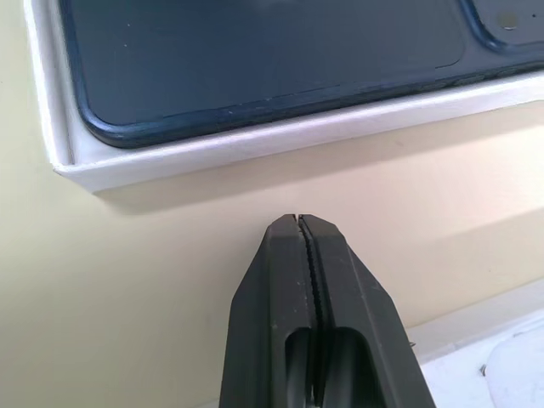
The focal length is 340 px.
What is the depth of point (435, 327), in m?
0.10
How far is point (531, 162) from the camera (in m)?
0.13
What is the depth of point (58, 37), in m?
0.09
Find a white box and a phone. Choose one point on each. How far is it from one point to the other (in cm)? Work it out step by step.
White box: at (99, 166), depth: about 8.0 cm
Phone: at (165, 71), depth: about 8.6 cm
Difference in the image plane: about 2.9 cm
Depth difference = 8.6 - 8.0 = 0.6 cm
Total distance = sqrt(difference in the image plane^2 + depth difference^2) = sqrt(2.9^2 + 0.6^2) = 3.0 cm
